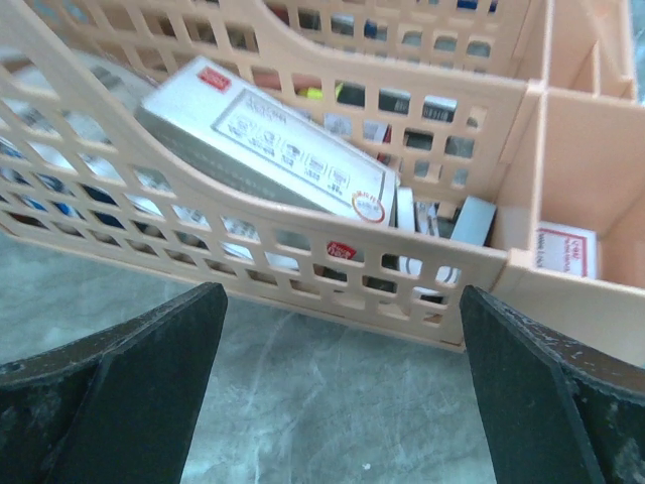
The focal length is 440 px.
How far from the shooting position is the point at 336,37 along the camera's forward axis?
0.905 feet

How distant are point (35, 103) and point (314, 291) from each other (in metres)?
0.124

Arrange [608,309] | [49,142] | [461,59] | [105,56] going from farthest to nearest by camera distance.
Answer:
[461,59] → [105,56] → [49,142] → [608,309]

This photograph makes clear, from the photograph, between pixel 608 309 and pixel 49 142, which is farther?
pixel 49 142

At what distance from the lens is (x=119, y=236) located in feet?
0.696

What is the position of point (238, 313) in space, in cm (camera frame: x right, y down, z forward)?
(-4.2, 3.6, 22.5)

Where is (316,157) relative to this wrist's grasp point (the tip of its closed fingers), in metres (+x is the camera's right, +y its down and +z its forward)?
(-0.009, -0.056, 0.048)

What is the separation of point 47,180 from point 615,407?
8.29 inches

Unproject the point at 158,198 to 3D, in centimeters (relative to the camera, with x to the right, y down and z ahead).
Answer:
(-6.1, -1.6, 16.9)

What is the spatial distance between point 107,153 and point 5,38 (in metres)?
0.041

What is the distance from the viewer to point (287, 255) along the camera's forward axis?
0.559ft

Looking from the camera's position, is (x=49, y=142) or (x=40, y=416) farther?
(x=49, y=142)

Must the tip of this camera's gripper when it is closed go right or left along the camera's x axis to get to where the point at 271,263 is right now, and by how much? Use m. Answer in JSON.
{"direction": "left", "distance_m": 0.028}

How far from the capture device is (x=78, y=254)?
24.2 centimetres

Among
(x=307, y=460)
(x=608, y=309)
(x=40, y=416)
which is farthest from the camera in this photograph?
(x=307, y=460)

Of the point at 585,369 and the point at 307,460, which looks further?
the point at 307,460

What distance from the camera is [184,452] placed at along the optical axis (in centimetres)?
12.2

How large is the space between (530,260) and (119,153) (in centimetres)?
13.8

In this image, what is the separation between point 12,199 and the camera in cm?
21.3

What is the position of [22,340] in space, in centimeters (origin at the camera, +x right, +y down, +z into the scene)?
(-14.9, 4.9, 22.9)

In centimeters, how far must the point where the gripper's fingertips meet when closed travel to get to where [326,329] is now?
7.1

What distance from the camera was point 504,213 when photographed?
0.187 metres

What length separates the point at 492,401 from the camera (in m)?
0.111

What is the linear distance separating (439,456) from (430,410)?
19 mm

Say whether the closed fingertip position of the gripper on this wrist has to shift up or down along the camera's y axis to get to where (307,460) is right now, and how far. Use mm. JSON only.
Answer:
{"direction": "down", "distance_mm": 75}

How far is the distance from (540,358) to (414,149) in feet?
0.488

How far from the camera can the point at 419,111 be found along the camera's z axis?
19.2 cm
